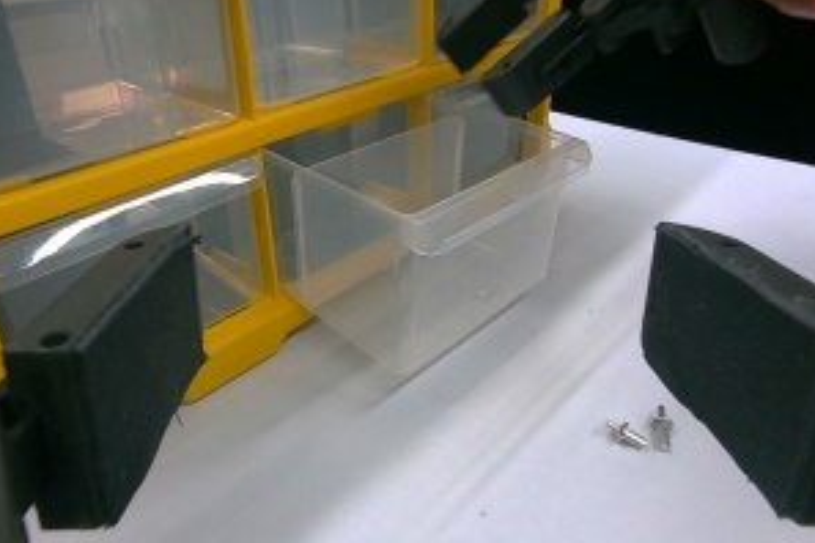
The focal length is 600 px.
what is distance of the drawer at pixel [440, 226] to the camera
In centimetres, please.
Depth: 21.7 centimetres.

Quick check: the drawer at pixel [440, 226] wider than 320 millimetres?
No.

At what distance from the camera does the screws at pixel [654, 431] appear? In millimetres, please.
I'd estimate 256 millimetres.

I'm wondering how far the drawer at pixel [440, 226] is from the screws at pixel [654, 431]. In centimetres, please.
Estimated: 13.8 centimetres.

